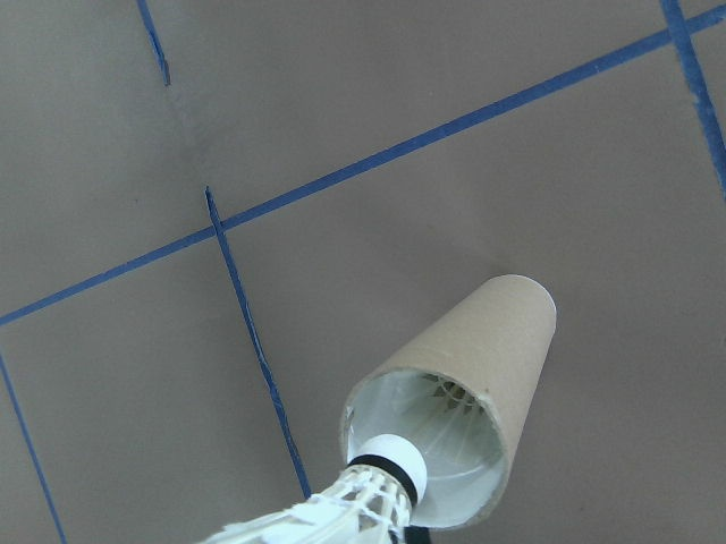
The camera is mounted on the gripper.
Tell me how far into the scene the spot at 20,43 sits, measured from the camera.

roughly 56.6 cm

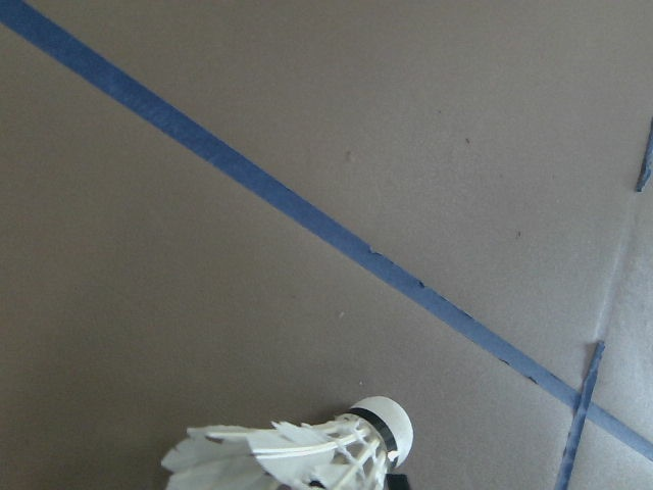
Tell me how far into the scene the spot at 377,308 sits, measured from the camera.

roughly 22.4 cm

